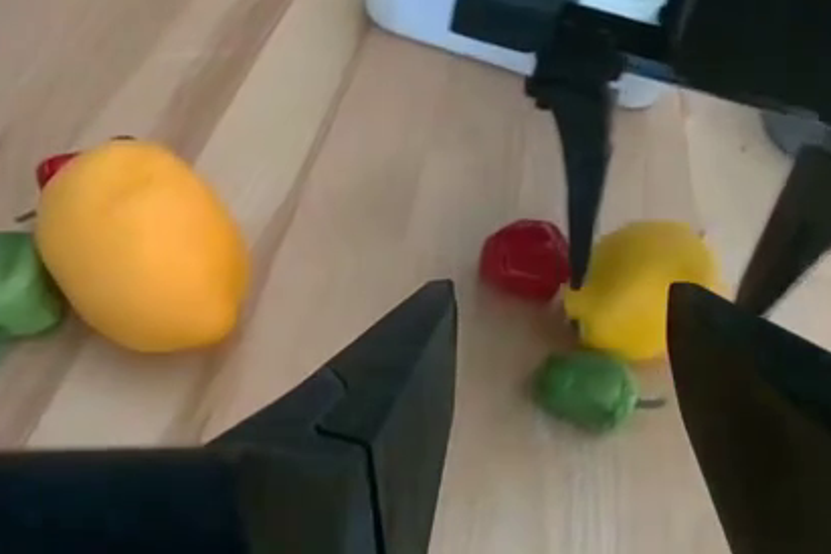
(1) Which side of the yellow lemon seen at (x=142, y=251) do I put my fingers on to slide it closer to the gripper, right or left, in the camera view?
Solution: left
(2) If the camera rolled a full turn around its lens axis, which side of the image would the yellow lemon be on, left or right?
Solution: left
